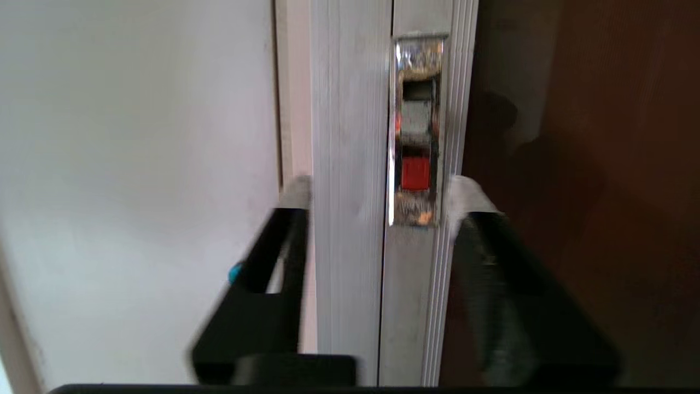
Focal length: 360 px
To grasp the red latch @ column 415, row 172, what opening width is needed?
Best guess: 11 mm.
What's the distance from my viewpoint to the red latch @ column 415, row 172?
Estimated at 136 mm.
